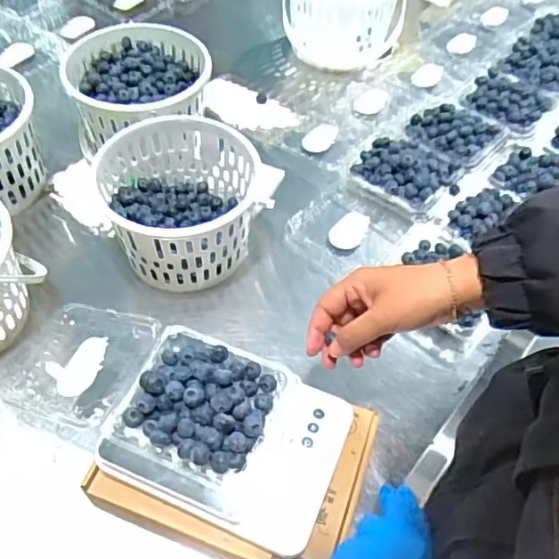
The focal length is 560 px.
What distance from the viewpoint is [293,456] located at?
18.09 inches

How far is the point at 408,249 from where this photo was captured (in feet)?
2.214

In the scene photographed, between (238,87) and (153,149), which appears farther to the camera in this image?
(238,87)

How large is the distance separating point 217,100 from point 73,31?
0.406 metres

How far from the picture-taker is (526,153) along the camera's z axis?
0.794 m

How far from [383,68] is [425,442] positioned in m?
0.655

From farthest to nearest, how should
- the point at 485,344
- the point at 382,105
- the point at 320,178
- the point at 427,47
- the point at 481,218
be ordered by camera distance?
the point at 427,47 → the point at 382,105 → the point at 320,178 → the point at 481,218 → the point at 485,344

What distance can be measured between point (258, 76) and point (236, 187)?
30.3 cm

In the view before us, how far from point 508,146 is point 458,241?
8.56 inches

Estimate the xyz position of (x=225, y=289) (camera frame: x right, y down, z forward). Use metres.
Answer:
(-0.063, 0.012, 0.652)

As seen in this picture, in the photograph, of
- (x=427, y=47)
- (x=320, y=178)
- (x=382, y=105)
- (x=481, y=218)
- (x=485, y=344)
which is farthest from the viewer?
(x=427, y=47)

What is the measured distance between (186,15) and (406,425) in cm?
116.0

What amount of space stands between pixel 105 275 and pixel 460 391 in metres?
0.413

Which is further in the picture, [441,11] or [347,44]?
[441,11]

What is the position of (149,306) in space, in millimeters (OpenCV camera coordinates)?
(-148, 31, 631)

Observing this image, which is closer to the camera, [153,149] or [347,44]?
[153,149]

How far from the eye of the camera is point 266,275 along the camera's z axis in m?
0.663

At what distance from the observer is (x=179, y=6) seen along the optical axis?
1325 millimetres

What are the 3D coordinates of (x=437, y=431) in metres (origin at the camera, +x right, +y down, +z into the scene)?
(0.153, 0.148, 0.540)

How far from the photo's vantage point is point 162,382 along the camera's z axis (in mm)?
437

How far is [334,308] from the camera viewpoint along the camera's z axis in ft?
1.525

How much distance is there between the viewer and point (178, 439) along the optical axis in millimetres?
422

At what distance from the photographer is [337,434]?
47.9 cm
